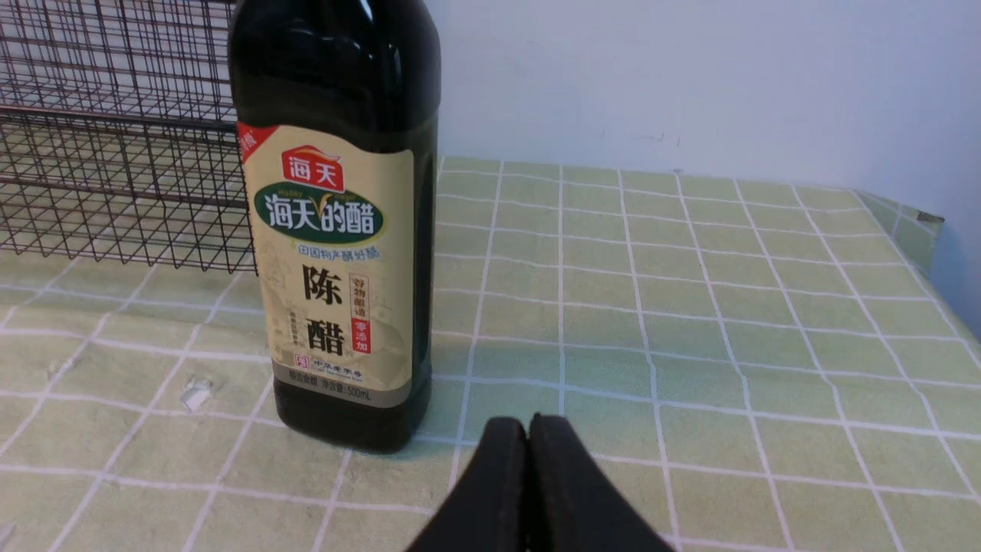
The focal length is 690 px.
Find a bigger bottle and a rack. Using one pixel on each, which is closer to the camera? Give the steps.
Bigger bottle: at (332, 58), depth: about 20.4 cm
Rack: at (144, 154), depth: about 52.5 cm
Compare the depths: 20.4 < 52.5
Closer to the camera: bigger bottle
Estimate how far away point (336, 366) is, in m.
0.283
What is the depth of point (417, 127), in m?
0.225
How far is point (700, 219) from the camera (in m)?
0.550
